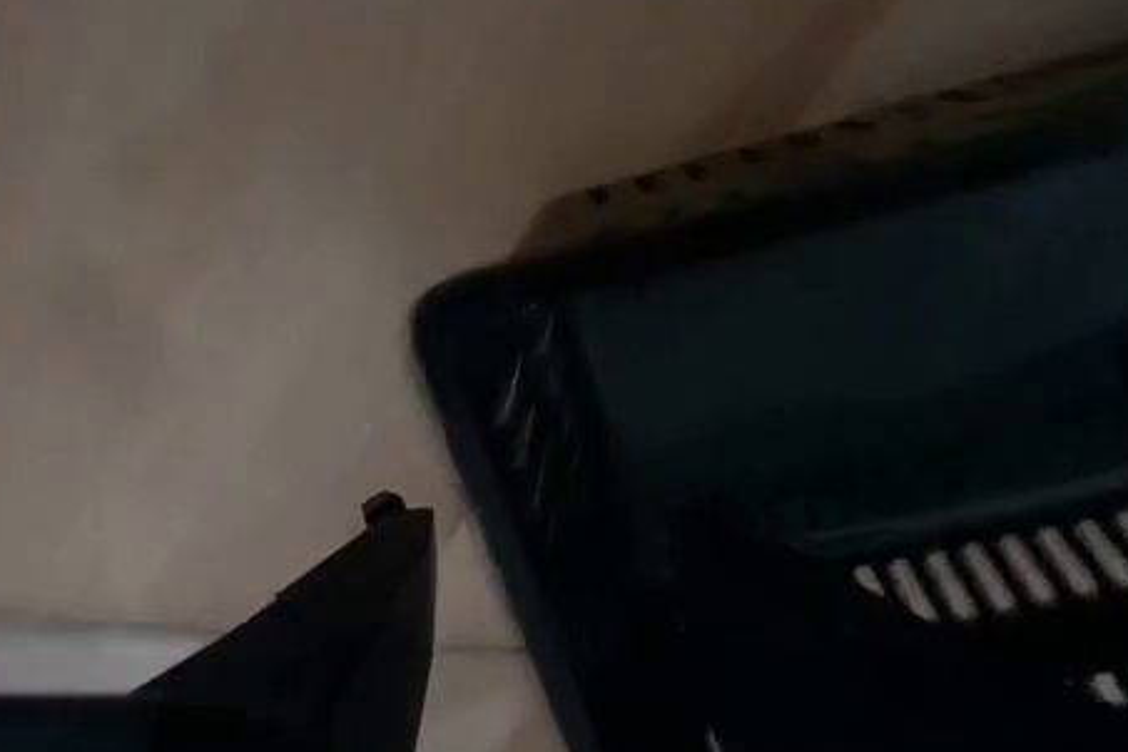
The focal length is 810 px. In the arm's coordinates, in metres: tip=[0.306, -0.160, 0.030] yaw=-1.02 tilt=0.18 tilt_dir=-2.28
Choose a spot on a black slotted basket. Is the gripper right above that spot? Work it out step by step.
Black slotted basket: at (860, 389)
Going straight down, the gripper lands at: (536, 394)
Error right in the picture ~ 0.060 m
Error up in the picture ~ 0.000 m
Picture right, in the arm's axes = (cos(yaw), sin(yaw)) = (cos(-1.02), sin(-1.02)) = (0.523, -0.852)
Picture up, in the arm's axes = (-sin(yaw), cos(yaw)) = (0.852, 0.523)
Move = error right * picture right + error up * picture up = 0.060 * (0.523, -0.852) + 0.000 * (0.852, 0.523) = (0.031, -0.051) m
New position = tip + move = (0.306, -0.160) + (0.031, -0.051) = (0.337, -0.211) m
Length of the move = sqrt(0.031**2 + (-0.051)**2) = 0.060 m
Lined up (within 0.02 m)? 0.060 >= 0.02, so no
